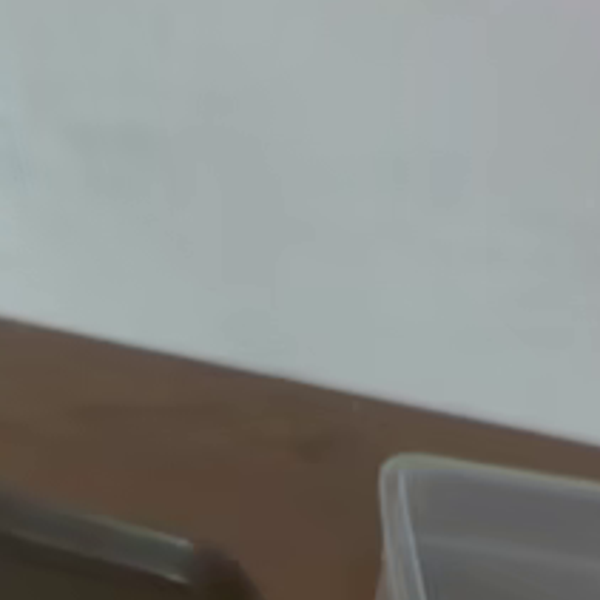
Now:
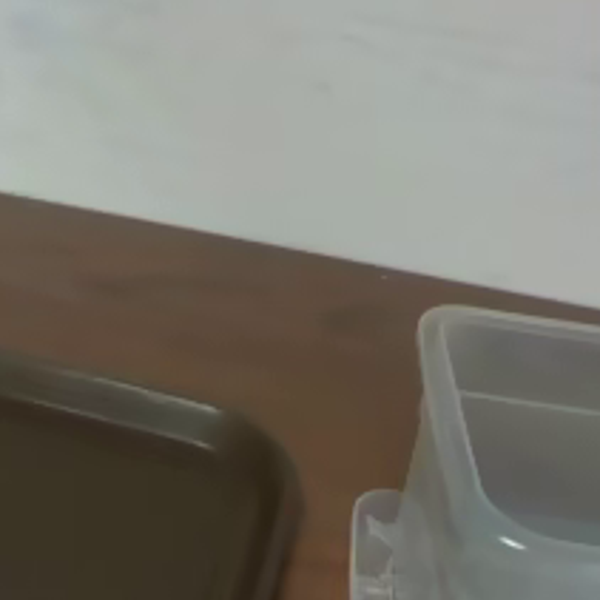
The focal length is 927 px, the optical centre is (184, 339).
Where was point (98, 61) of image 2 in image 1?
[83, 194]
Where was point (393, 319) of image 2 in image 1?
[360, 448]
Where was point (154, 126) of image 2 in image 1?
[136, 256]
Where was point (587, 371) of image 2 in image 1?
[540, 518]
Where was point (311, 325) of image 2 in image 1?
[283, 453]
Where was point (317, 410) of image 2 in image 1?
[287, 542]
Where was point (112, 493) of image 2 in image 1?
out of view
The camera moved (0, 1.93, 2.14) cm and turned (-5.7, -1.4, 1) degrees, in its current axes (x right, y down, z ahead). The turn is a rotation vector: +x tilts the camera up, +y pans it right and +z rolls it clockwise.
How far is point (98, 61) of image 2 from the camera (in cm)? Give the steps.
Match in image 1: (83, 194)
Lens distortion: small
Corrected for the turn = (83, 194) rotated by (5.7, 1.4, -1) degrees = (101, 100)
Disparity in y = 100 − 61 = 39 px
Pixels from centre = 100 − 339 = -239 px
Depth = (focal length × move down − pixels from centre × move ahead) / disparity = (927 × 1.93 − (-239) × 2.14) / 39 = (1789.11 − (-511.46)) / 39 = 2300.57 / 39 = 59.0 cm
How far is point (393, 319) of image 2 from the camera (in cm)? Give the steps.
Match in image 1: (360, 448)
Lens distortion: small
Corrected for the turn = (360, 448) rotated by (5.7, 1.4, -1) degrees = (383, 352)
Disparity in y = 352 − 319 = 33 px
Pixels from centre = 352 − 339 = 13 px
Depth = (focal length × move down − pixels from centre × move ahead) / disparity = (927 × 1.93 − 13 × 2.14) / 33 = (1789.11 − 27.82) / 33 = 1761.29 / 33 = 53.4 cm
